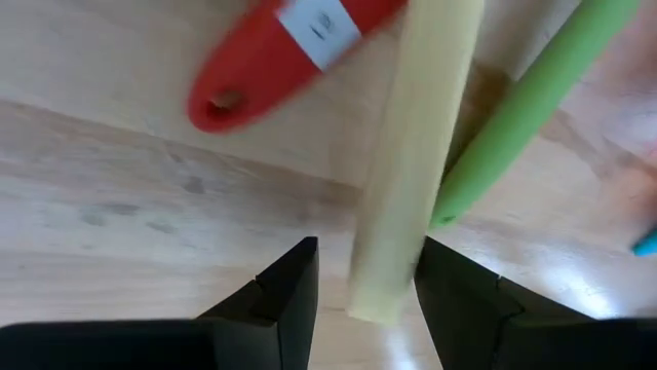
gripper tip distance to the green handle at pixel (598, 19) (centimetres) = 8.3
